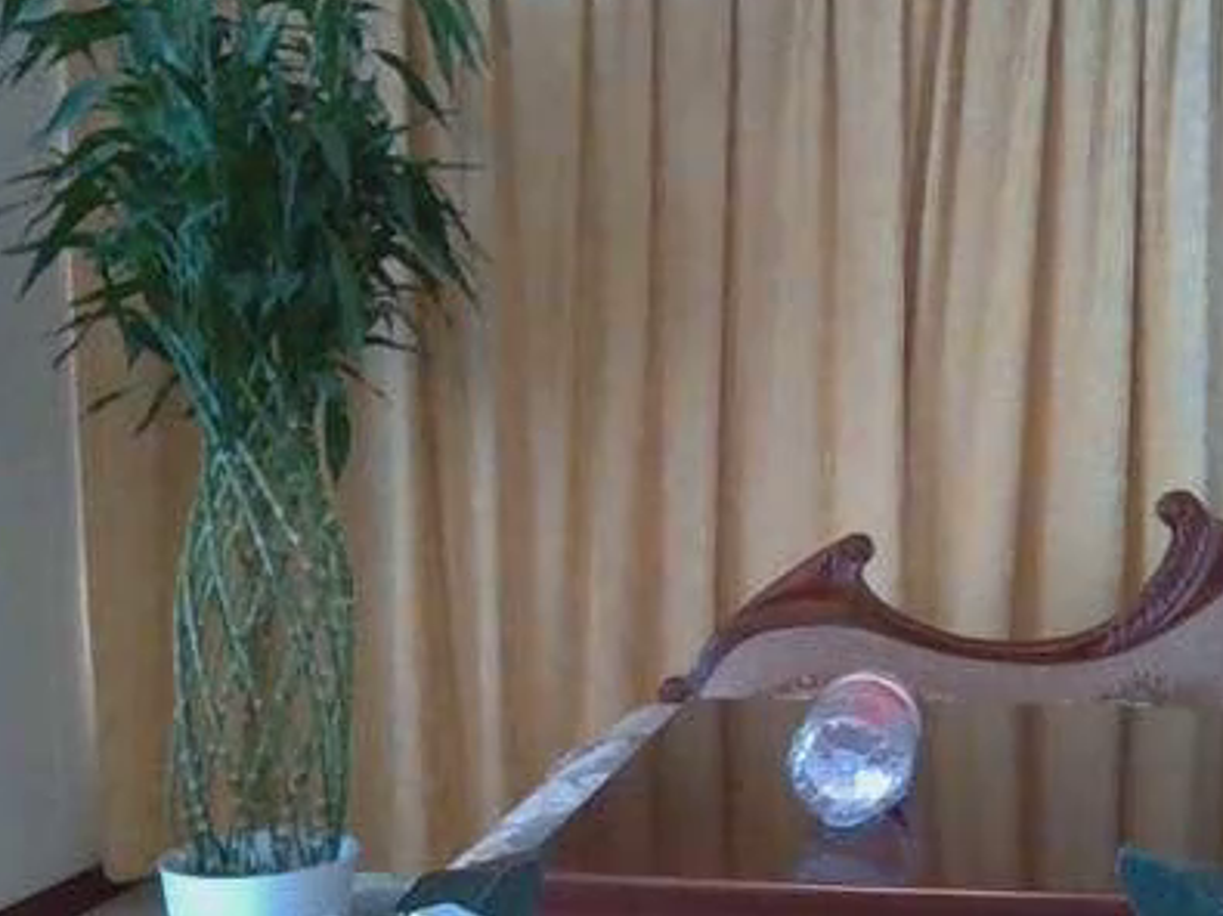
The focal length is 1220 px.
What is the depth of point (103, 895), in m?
2.812
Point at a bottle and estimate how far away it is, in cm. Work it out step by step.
Location: (853, 753)
Edges: (811, 702), (903, 794)
Apparent size = sqrt((903 - 811)**2 + (794 - 702)**2) = 130 px
Actual size ~ 6.7 cm
Depth = focal length * actual size / apparent size = 1220 * 6.7 / 130 = 62.9 cm
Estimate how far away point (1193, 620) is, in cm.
208.9
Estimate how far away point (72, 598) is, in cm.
278.0
